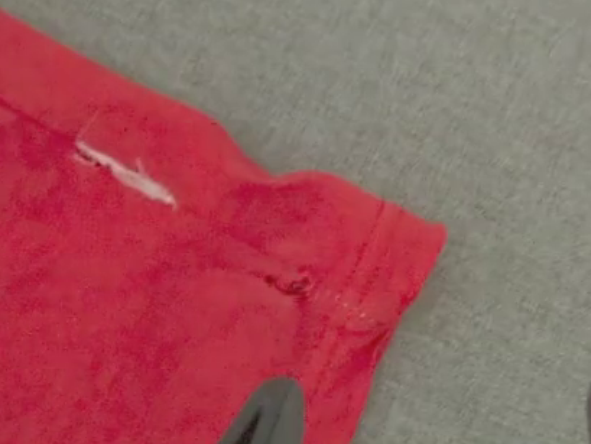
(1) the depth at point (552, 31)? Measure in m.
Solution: 0.207 m
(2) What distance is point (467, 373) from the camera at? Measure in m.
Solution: 0.178 m
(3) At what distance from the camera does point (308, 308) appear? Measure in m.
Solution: 0.179 m
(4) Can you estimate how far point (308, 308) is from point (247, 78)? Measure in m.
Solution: 0.063 m
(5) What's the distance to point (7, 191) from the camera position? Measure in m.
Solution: 0.187 m
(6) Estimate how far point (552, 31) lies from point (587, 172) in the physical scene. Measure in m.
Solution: 0.045 m
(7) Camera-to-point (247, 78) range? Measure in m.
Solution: 0.198 m
